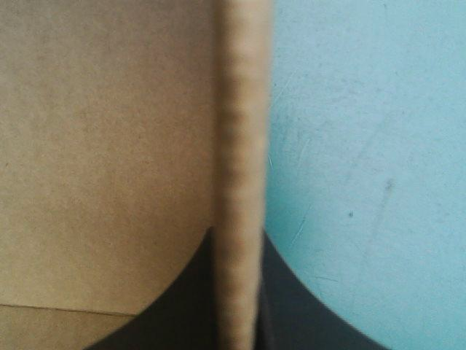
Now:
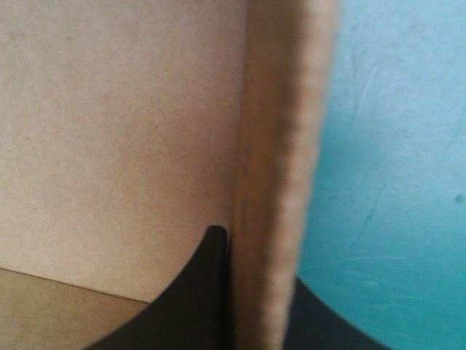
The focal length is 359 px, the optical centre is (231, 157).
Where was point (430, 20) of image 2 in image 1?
[335, 120]
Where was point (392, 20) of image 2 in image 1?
[317, 118]
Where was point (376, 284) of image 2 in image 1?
[306, 264]
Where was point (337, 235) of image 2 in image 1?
[285, 229]
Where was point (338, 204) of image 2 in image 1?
[287, 210]
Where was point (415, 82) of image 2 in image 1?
[328, 148]
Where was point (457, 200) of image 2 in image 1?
[350, 214]
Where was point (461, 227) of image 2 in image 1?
[353, 230]
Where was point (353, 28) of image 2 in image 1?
[299, 119]
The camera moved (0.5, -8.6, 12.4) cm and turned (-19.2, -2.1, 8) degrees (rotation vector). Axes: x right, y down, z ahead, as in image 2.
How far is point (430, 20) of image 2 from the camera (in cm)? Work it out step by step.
Same point in image 1: (335, 120)
Lens distortion: small
Without the rotation = (335, 120) rotated by (19.2, 2.1, -8) degrees = (345, -30)
Shift in x = 345 - 430 = -85 px
Pixels from centre = 345 - 231 = 114 px
Depth = (focal length · move right - pixels from centre · move ahead) / shift = (359 · 0.5 - 114 · 12.4) / (-85) = (179.5 - 1413.6) / (-85) = -1234.1 / (-85) = 14.5 cm
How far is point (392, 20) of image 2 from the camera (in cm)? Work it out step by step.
Same point in image 1: (317, 118)
Lens distortion: small
Without the rotation = (317, 118) rotated by (19.2, 2.1, -8) degrees = (325, -29)
Shift in x = 325 - 392 = -67 px
Pixels from centre = 325 - 231 = 94 px
Depth = (focal length · move right - pixels from centre · move ahead) / shift = (359 · 0.5 - 94 · 12.4) / (-67) = (179.5 - 1165.6) / (-67) = -986.1 / (-67) = 14.7 cm
